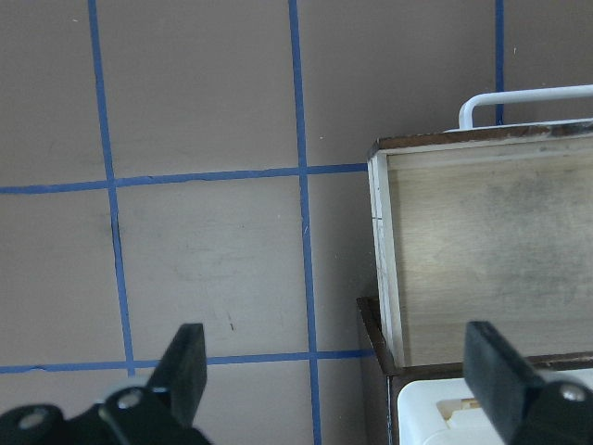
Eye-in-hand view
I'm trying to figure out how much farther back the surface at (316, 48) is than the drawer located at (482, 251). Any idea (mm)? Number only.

100

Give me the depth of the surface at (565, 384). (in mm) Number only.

98

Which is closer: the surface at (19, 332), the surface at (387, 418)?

surface at (387, 418)

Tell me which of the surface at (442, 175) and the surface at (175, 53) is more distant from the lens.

surface at (175, 53)

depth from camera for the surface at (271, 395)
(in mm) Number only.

563

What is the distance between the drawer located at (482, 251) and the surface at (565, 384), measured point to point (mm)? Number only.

337

